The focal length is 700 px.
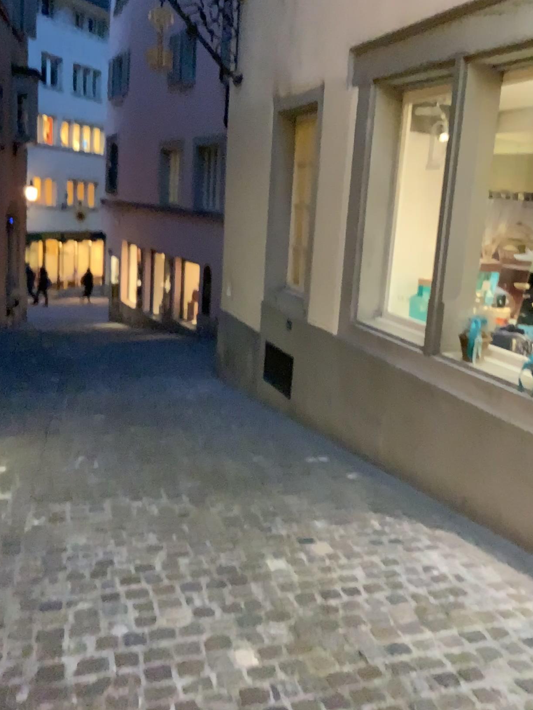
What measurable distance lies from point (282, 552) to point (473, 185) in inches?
88.8

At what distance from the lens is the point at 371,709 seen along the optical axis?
6.87 ft

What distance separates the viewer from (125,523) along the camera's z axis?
3.58 metres

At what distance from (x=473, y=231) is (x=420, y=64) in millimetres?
1126

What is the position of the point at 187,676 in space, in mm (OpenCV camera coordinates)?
(-247, 1010, 2250)

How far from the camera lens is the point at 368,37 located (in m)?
4.80

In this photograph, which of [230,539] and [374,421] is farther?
[374,421]

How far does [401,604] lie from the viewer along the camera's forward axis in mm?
2752

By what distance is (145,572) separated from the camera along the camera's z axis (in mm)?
3014

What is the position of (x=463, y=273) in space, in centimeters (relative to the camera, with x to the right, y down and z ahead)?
(114, -47, 400)

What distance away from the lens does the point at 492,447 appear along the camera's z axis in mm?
3557

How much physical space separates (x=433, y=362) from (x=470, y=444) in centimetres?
60

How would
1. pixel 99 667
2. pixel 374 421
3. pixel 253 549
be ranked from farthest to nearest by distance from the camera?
pixel 374 421
pixel 253 549
pixel 99 667

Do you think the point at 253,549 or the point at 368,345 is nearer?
the point at 253,549

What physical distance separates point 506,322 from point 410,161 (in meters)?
1.26

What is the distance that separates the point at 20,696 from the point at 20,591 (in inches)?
28.3

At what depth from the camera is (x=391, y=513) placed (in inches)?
150

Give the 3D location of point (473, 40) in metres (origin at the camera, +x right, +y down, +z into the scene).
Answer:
(1.11, -1.69, 3.68)

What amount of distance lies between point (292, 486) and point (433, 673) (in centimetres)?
201

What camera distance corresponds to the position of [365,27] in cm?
488

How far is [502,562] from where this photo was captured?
10.4 feet

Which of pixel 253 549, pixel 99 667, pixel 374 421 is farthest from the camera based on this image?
pixel 374 421

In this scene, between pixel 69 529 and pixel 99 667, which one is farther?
pixel 69 529
